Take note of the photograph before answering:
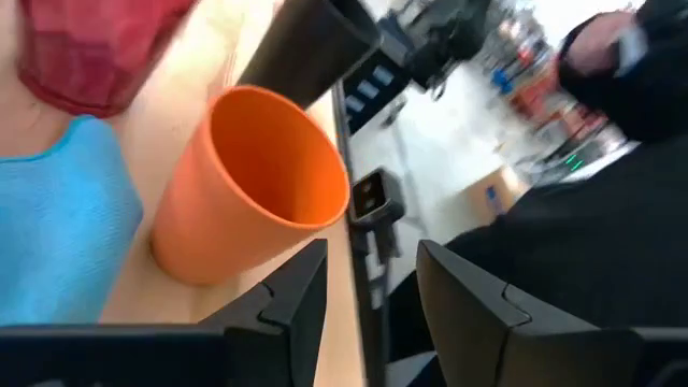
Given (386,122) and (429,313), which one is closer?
(429,313)

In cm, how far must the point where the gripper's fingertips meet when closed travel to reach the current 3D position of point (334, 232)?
20.9

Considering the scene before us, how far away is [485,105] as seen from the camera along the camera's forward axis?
16.631 feet

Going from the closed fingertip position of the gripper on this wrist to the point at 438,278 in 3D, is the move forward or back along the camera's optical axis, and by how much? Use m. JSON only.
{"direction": "back", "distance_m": 0.023}

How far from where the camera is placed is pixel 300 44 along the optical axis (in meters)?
0.249

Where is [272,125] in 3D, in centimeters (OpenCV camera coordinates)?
(-4.0, -3.9, 19.0)

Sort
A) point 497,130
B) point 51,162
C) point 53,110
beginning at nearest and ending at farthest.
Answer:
point 51,162 → point 53,110 → point 497,130

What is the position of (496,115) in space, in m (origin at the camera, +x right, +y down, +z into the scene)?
(2.134, -1.153, 4.950)

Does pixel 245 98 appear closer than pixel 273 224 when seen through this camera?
No

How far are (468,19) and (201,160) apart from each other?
0.667 meters

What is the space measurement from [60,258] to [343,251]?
8.01 inches

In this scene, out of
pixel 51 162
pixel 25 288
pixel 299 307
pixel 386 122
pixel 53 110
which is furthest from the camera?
pixel 386 122

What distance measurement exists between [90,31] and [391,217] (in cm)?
24.1

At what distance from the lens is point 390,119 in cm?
291.1

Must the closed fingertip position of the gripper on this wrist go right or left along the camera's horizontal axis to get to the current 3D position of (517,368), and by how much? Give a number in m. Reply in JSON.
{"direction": "right", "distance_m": 0.018}

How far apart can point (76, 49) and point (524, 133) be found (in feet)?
17.397

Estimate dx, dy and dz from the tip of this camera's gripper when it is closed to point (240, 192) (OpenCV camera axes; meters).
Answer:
(-0.051, -0.020, 0.024)

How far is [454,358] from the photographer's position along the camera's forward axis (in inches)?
3.14

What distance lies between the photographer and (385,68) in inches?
27.30

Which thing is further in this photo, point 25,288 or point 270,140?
point 270,140

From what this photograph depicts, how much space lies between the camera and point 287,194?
0.690ft

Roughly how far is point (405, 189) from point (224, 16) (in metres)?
2.157

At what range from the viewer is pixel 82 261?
156 mm

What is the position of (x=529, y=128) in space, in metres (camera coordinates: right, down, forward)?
(2.502, -0.929, 4.737)

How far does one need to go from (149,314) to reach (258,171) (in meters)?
0.096

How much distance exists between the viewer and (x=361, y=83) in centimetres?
71.6

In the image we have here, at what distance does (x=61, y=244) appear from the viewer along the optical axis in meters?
0.156
